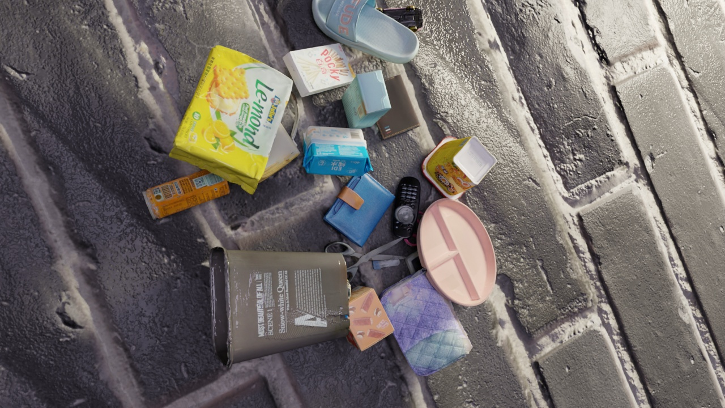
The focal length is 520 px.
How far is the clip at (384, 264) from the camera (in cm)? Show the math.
Opposite edges: (372, 264), (400, 263)
Real size ≈ 5.8 cm
Size in pixels = √((400 - 372)² + (264 - 263)²) = 28 px
Depth = focal length · real size / size in pixels = 520 · 5.8 / 28 = 107.7 cm
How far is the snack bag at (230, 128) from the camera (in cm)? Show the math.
Opposite edges: (259, 61), (212, 173)
Real size ≈ 21.7 cm
Size in pixels = √((259 - 212)² + (173 - 61)²) = 121 px
Depth = focal length · real size / size in pixels = 520 · 21.7 / 121 = 93.3 cm
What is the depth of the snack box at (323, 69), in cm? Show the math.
Opposite edges: (290, 75), (348, 59)
Real size ≈ 11.9 cm
Size in pixels = √((348 - 290)² + (75 - 59)²) = 60 px
Depth = focal length · real size / size in pixels = 520 · 11.9 / 60 = 103.1 cm
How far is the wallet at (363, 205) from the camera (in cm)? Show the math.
Opposite edges: (377, 181), (341, 233)
Real size ≈ 13.0 cm
Size in pixels = √((377 - 341)² + (233 - 181)²) = 63 px
Depth = focal length · real size / size in pixels = 520 · 13.0 / 63 = 107.3 cm
